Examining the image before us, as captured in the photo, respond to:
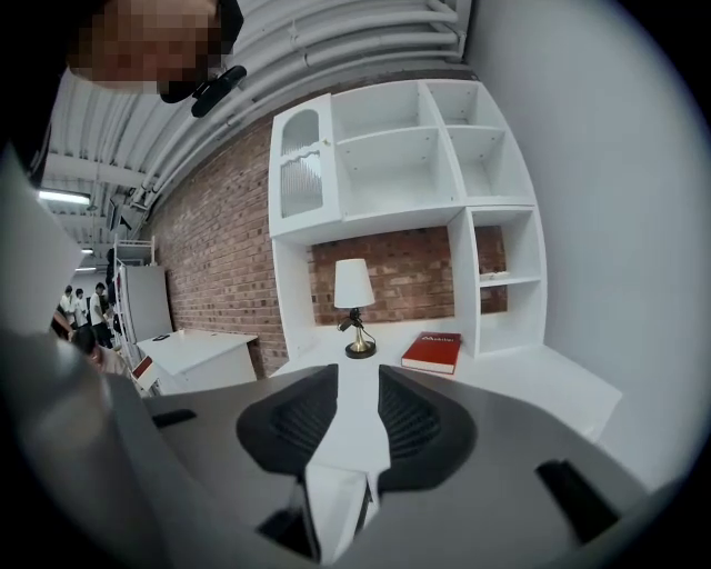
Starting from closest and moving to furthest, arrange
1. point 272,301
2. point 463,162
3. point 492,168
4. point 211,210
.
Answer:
point 492,168 < point 463,162 < point 272,301 < point 211,210

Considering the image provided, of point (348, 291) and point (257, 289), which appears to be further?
point (257, 289)

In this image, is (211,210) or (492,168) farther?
(211,210)

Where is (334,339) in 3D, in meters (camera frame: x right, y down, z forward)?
(-0.119, 0.290, 0.838)

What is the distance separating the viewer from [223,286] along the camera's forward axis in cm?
114.2

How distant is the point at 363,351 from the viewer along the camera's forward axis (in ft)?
2.085

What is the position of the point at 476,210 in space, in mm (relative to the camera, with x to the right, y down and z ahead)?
(383, -237, 454)

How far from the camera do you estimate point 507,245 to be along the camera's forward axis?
1.954 feet

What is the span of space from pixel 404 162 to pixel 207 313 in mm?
1923

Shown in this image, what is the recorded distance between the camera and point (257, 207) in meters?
1.008

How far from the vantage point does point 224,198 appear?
1096mm

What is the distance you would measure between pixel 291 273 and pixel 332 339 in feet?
1.287

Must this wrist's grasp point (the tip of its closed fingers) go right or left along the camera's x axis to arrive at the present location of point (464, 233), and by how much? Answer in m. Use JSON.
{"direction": "right", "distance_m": 0.372}

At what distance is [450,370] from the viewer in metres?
0.431

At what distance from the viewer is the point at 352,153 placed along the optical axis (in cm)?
59.8

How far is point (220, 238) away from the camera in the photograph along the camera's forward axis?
1.122 meters

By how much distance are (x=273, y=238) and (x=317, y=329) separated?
1.657 ft

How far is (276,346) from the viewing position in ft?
3.425

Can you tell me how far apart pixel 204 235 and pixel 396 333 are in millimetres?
1767

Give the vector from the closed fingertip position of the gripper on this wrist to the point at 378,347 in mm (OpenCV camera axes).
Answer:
(96, 226, 598)

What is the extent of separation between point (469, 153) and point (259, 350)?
5.701 feet

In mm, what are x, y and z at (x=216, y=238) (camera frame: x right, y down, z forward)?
(-1192, -379, 1139)

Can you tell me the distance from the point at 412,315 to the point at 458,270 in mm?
322

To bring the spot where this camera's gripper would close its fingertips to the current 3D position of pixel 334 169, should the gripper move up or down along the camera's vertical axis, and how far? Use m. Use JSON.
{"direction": "up", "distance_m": 0.455}

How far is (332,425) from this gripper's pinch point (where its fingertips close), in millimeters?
340

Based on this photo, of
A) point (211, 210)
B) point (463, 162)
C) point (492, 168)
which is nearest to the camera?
point (492, 168)

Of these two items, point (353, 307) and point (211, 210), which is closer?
point (353, 307)
